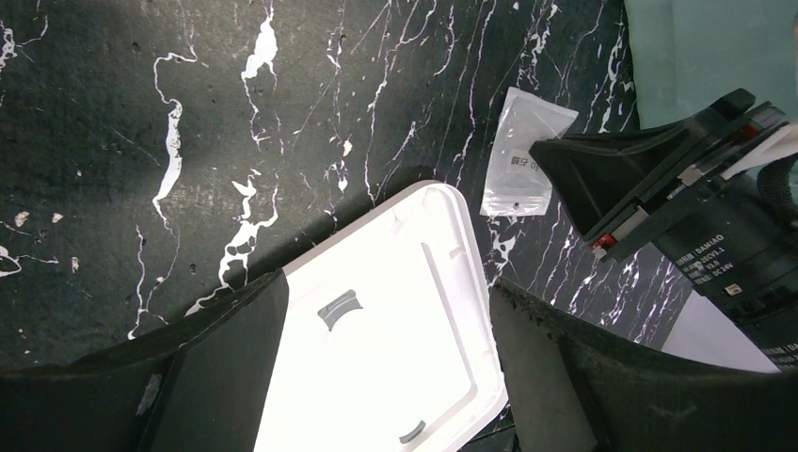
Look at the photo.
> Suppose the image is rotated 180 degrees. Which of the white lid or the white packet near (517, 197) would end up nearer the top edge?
the white lid
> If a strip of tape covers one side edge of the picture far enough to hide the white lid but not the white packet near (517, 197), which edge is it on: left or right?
left
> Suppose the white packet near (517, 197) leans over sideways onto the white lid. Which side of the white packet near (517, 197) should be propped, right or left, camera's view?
left
